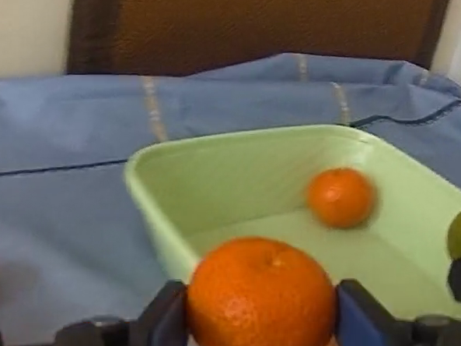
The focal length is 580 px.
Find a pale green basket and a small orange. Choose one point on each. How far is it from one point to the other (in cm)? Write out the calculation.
Pale green basket: at (201, 191), depth ~ 32.6 cm
Small orange: at (340, 195), depth ~ 34.5 cm
Offset across the image ~ 8.1 cm
Depth offset = 34.5 - 32.6 = 1.9 cm
Straight-line distance = sqrt(offset across the image**2 + depth offset**2) = sqrt(8.1**2 + 1.9**2) = 8.3 cm
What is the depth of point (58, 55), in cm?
42.9
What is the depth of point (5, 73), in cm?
41.6
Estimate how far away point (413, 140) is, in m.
0.507
